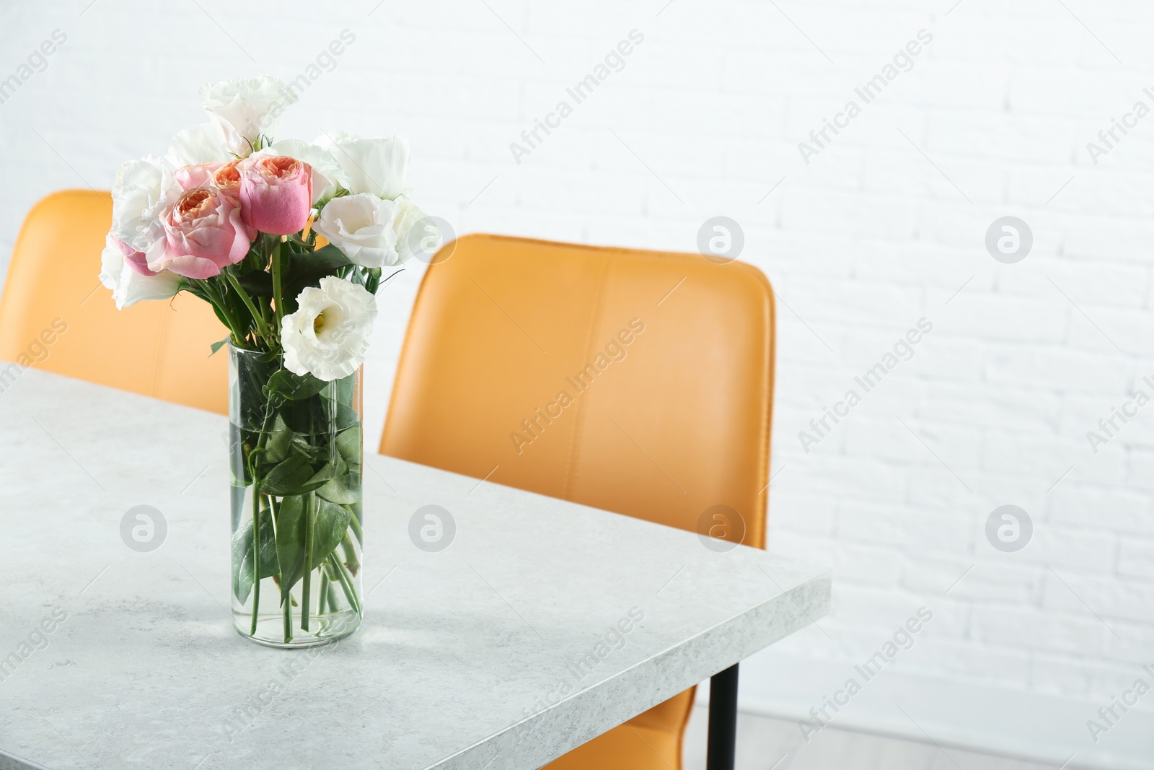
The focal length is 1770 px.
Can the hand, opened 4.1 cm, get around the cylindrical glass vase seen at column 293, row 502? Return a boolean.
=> false
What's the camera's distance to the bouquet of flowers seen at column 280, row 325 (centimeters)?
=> 135.4 cm
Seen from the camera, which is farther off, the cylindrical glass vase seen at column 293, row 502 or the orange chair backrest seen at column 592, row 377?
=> the orange chair backrest
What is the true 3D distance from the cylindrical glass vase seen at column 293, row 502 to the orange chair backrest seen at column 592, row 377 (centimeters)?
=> 66.9 cm
